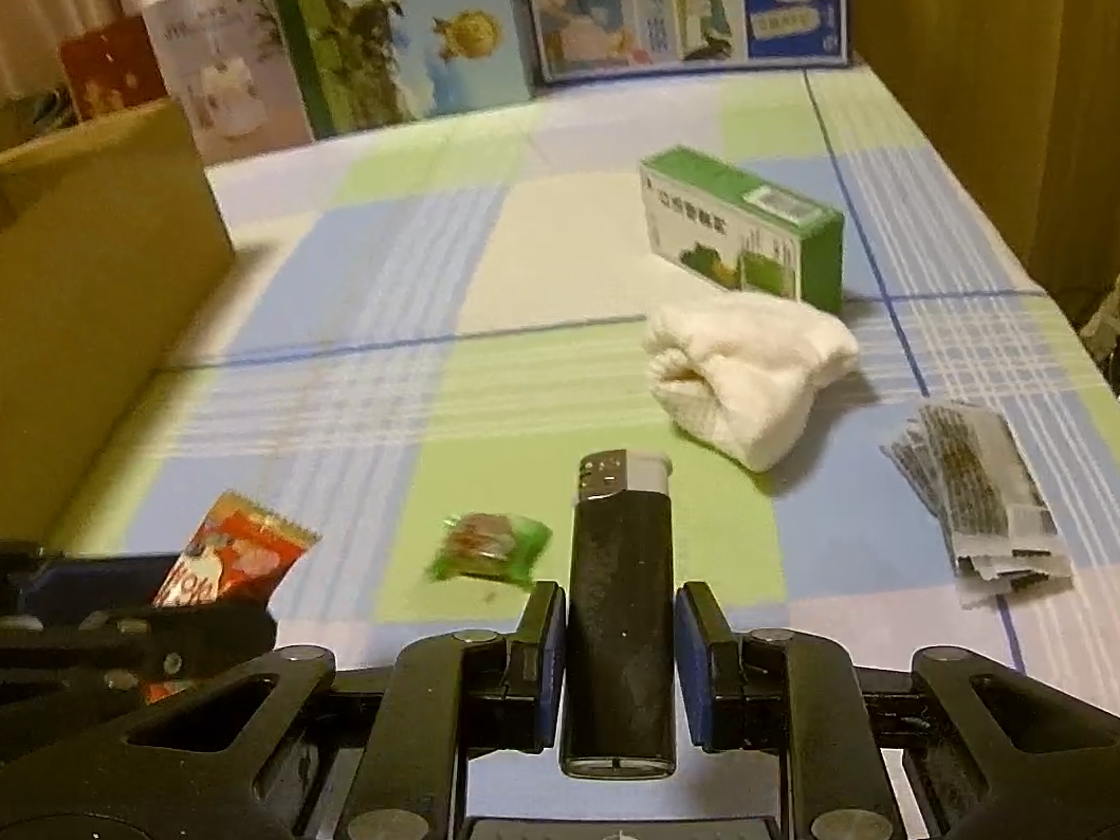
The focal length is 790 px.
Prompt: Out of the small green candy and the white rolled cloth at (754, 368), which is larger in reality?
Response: white rolled cloth

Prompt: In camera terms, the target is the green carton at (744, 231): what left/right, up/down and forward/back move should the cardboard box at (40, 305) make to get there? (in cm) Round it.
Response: right by 35; up by 3; forward by 5

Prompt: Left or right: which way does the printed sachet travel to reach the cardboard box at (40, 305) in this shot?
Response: left

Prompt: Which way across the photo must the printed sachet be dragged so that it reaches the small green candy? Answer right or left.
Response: left

